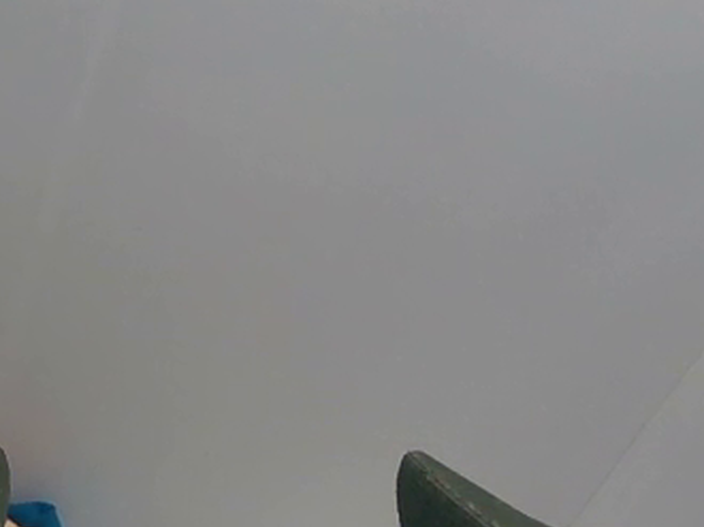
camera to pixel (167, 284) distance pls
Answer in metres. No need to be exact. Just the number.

0.81

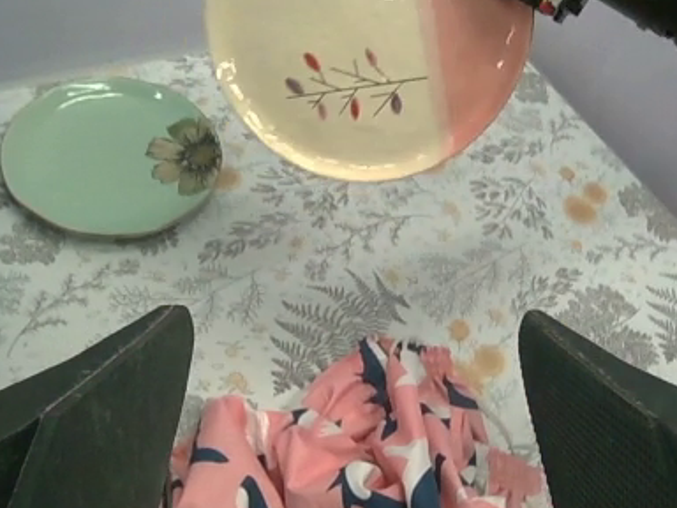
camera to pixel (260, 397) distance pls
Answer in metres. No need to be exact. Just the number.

0.57

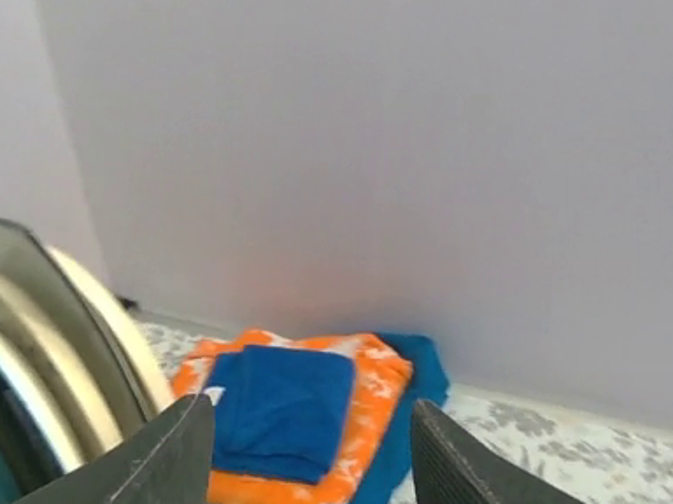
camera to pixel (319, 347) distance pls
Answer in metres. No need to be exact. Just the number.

0.85

